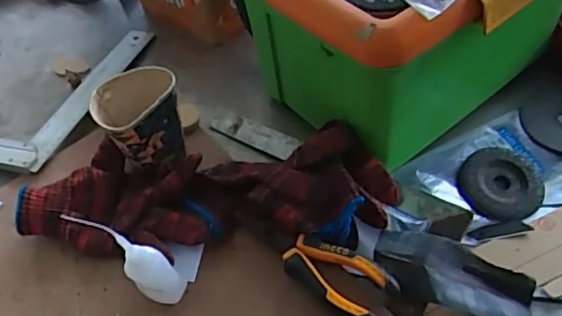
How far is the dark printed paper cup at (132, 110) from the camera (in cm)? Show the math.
Edges: (141, 66), (141, 168)
Actual size ~ 9.9 cm
Size in pixels = 168 - 66 = 102 px
Focal length ~ 560 px
Depth = focal length * actual size / size in pixels = 560 * 9.9 / 102 = 54.4 cm
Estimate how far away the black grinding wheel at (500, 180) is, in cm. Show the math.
Edges: (456, 185), (545, 185)
Actual size ~ 8.3 cm
Size in pixels = 545 - 456 = 89 px
Depth = focal length * actual size / size in pixels = 560 * 8.3 / 89 = 52.2 cm
